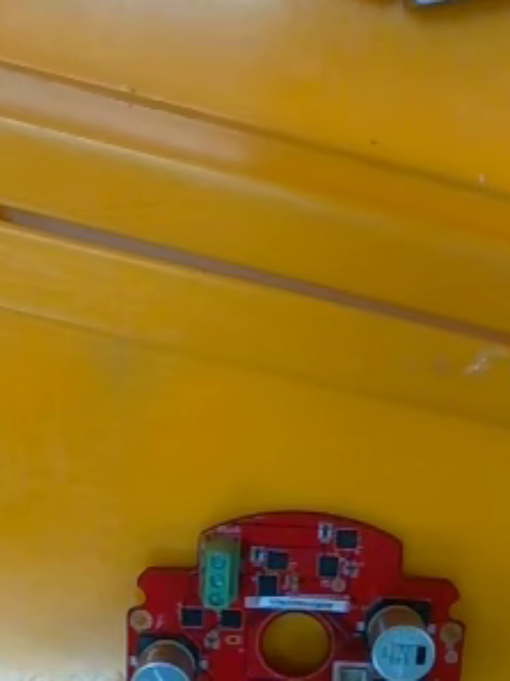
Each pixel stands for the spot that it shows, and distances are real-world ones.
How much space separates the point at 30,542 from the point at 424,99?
5.90 inches

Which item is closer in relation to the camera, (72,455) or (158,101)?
(158,101)

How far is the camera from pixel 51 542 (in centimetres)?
24.0

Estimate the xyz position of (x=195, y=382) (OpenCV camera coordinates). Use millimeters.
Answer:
(-15, 11, 228)

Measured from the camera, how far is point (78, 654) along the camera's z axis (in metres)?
0.25

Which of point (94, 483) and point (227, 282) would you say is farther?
point (94, 483)

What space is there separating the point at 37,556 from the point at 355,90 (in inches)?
5.68

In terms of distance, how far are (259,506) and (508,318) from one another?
0.331ft

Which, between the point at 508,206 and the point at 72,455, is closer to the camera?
the point at 508,206

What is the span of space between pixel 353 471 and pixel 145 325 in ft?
0.31

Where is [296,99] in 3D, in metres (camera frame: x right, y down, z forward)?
(0.009, -0.054, 0.211)

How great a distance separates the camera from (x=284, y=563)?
234mm

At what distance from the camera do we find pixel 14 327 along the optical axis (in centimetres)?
22.6

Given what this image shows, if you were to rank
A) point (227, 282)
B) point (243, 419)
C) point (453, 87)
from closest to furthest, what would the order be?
1. point (227, 282)
2. point (453, 87)
3. point (243, 419)

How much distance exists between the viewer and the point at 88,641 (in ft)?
0.81

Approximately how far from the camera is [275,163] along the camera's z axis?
0.631 ft

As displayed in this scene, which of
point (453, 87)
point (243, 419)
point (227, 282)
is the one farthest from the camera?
point (243, 419)

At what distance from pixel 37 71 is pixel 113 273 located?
0.08m

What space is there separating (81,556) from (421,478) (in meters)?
0.09

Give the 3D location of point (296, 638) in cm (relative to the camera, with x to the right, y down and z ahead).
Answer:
(1.1, 8.2, 23.9)

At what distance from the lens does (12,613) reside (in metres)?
0.24

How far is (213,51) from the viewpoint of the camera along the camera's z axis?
8.25 inches

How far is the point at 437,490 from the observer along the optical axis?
0.23 metres
